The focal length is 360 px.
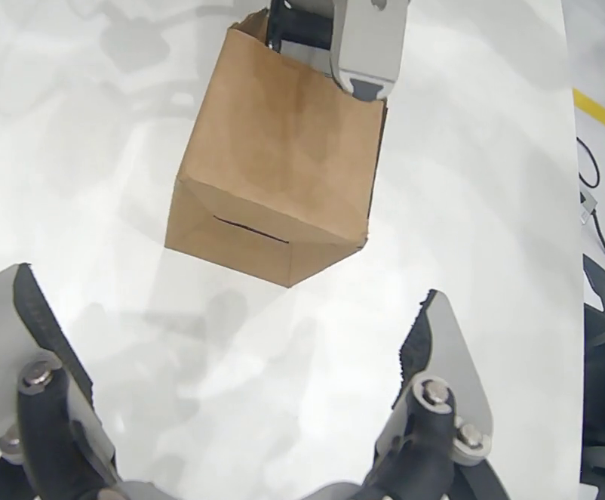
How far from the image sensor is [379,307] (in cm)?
24.6

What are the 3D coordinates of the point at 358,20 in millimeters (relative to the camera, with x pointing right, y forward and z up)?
(19, 128, 77)

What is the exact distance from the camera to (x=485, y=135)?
0.352 m

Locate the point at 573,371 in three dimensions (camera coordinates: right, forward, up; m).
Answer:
(0.219, 0.311, -0.099)

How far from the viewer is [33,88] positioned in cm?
19.0

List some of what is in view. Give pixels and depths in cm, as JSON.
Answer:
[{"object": "brown cardboard carton", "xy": [270, 172], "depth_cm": 14.2}, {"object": "thin dark slit", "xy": [250, 232], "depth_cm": 16.1}]

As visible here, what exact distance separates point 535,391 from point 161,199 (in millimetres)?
300

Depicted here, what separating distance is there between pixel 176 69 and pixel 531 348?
330 mm

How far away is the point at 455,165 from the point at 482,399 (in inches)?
10.47

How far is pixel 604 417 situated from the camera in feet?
2.117

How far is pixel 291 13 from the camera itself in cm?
16.7

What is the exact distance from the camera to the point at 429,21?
0.371m

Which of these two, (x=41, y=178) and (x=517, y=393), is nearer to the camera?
(x=41, y=178)

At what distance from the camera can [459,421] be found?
84mm

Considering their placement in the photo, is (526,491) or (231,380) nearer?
(231,380)

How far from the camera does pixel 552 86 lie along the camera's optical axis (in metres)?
0.434

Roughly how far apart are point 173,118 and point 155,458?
195mm

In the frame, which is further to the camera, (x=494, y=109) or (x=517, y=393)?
(x=494, y=109)
